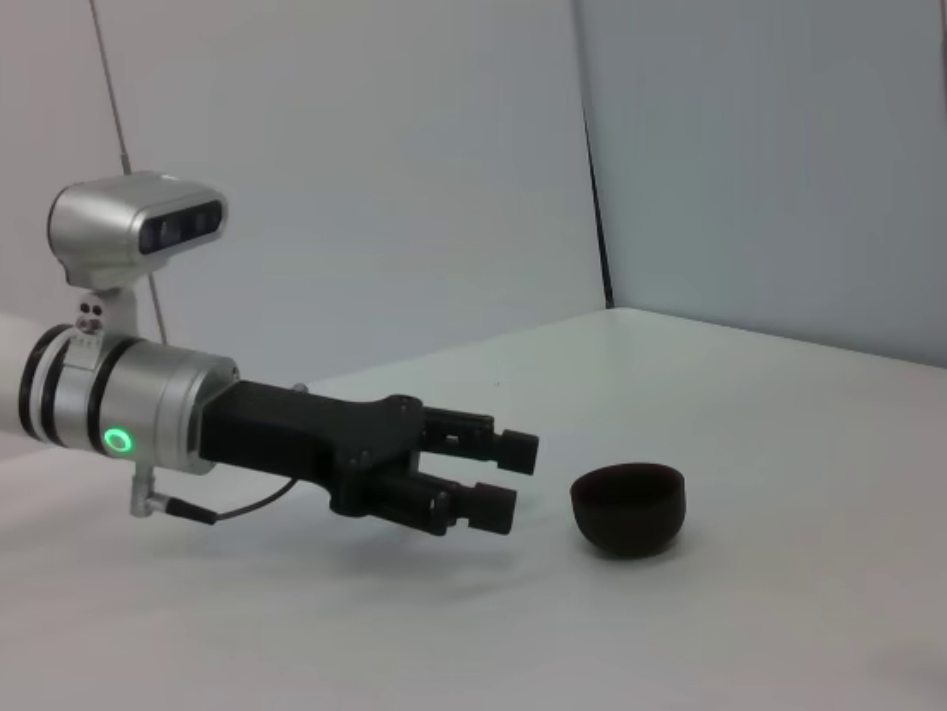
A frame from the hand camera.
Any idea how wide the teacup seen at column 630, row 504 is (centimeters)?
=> Best guess: 4.9 centimeters.
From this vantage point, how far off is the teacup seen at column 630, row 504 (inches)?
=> 18.8 inches or so.
